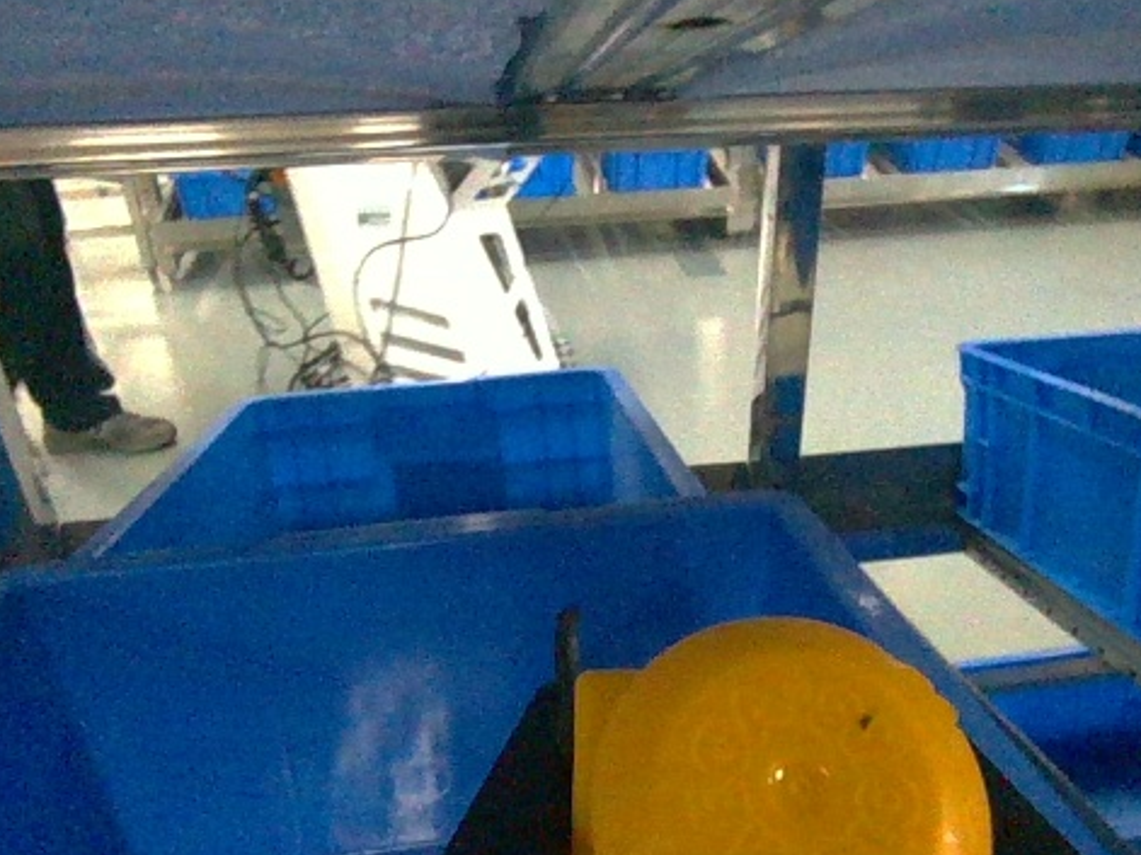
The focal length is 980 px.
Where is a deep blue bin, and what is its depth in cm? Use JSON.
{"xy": [304, 461], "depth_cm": 84.8}
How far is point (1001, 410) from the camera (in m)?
0.847
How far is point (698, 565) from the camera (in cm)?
45.9
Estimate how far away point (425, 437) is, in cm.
85.6
